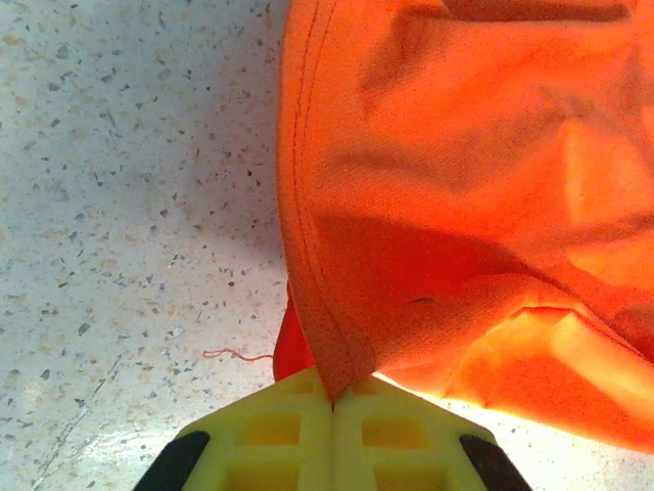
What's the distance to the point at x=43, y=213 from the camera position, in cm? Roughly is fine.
13cm, roughly.
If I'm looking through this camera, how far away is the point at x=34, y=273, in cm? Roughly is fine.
Around 13cm.
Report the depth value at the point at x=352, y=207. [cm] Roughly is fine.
I'd say 15cm.
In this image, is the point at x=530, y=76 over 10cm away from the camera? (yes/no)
yes
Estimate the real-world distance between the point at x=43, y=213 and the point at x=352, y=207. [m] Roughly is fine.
My estimate is 0.10m.
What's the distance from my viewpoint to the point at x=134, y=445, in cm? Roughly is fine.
Around 15cm.
